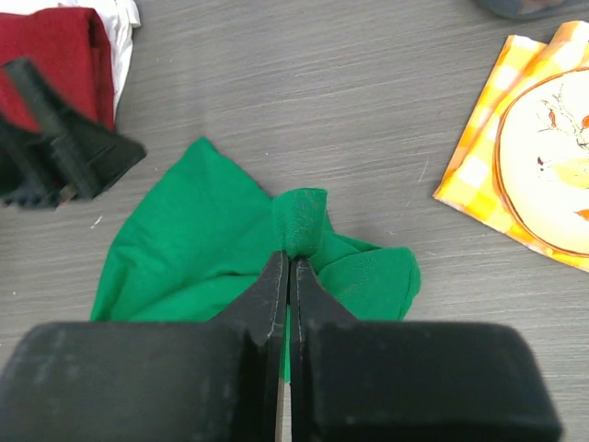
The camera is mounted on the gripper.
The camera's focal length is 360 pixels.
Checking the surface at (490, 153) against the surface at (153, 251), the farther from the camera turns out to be the surface at (153, 251).
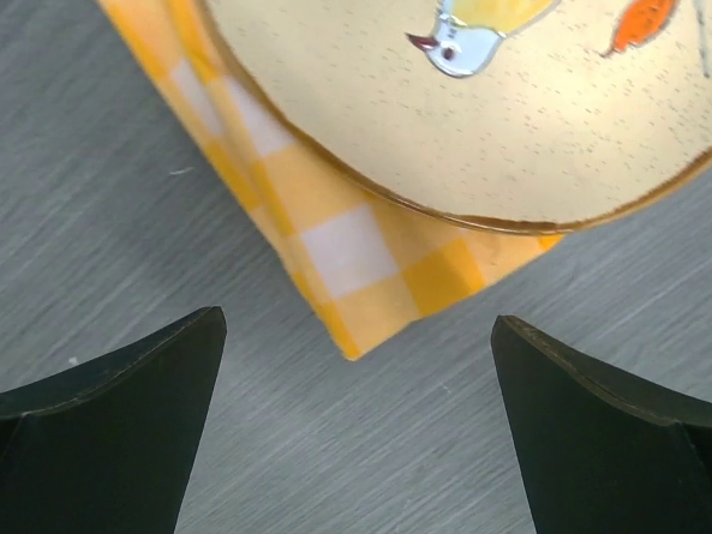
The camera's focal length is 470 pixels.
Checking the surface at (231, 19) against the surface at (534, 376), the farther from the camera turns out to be the surface at (231, 19).
